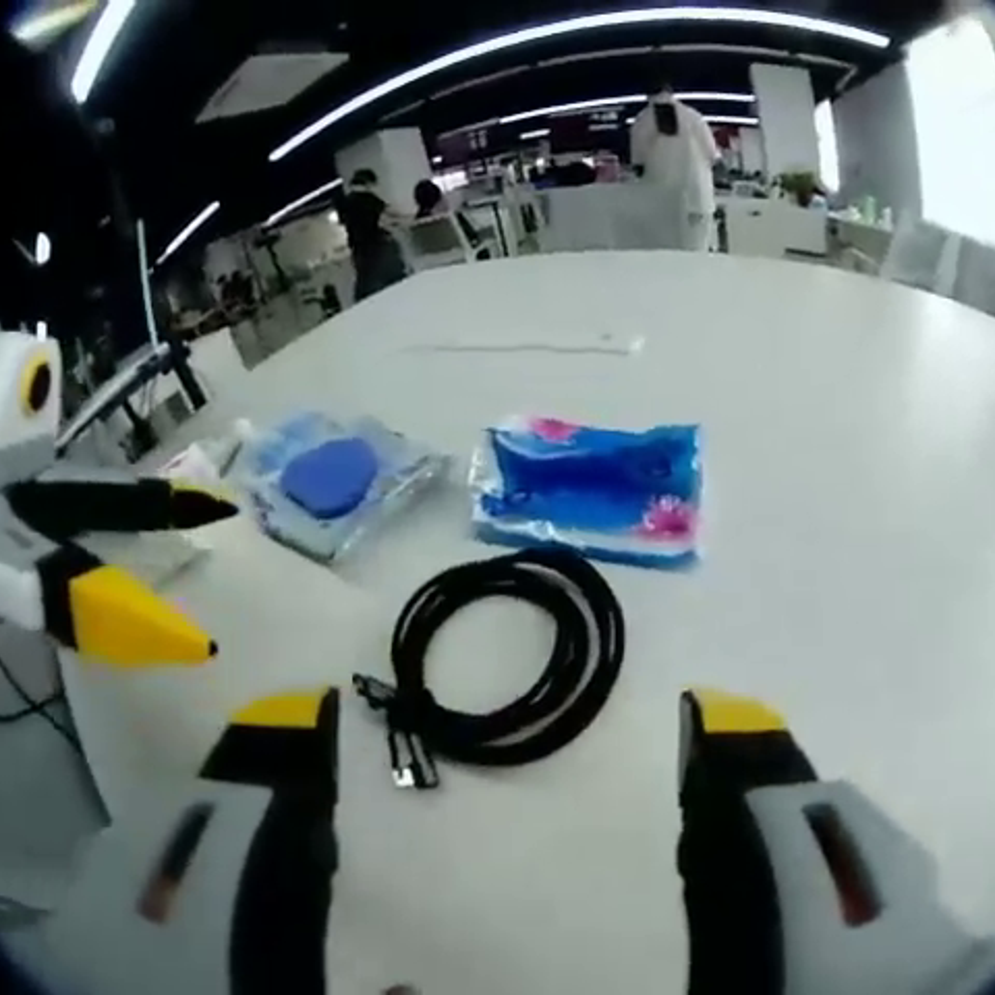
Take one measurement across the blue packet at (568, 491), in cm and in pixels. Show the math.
True size ≈ 13.5 cm
Opposite edges: (471, 487), (701, 497)
Apparent size = √((701 − 471)² + (497 − 487)²) = 230 px
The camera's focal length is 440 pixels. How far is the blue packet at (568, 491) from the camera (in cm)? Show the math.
Depth = focal length × true size / apparent size = 440 × 13.5 / 230 = 25.8 cm
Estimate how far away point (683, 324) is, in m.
0.446
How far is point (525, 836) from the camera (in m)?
0.129
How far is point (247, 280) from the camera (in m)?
4.248
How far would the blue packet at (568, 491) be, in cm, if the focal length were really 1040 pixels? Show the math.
Depth = focal length × true size / apparent size = 1040 × 13.5 / 230 = 61.0 cm
